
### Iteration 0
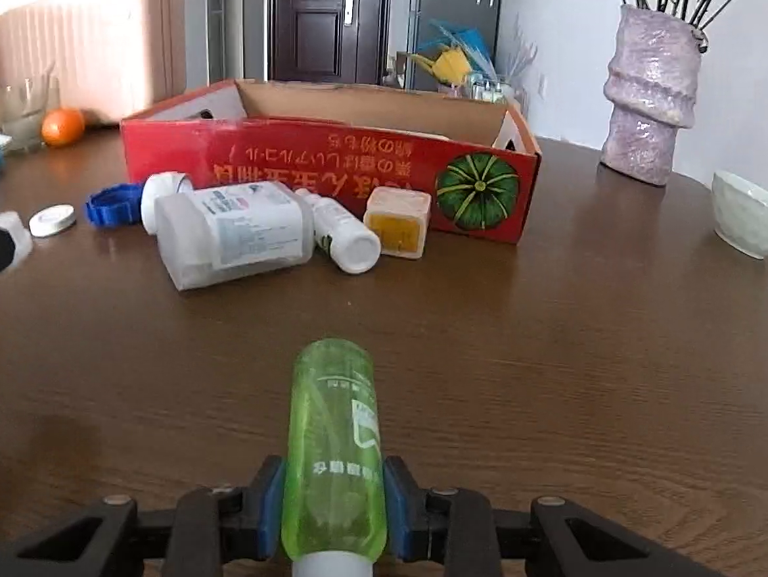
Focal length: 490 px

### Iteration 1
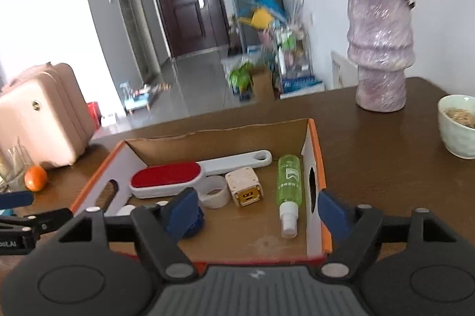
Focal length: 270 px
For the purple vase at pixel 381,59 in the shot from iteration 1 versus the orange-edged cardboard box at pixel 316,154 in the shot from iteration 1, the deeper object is the purple vase.
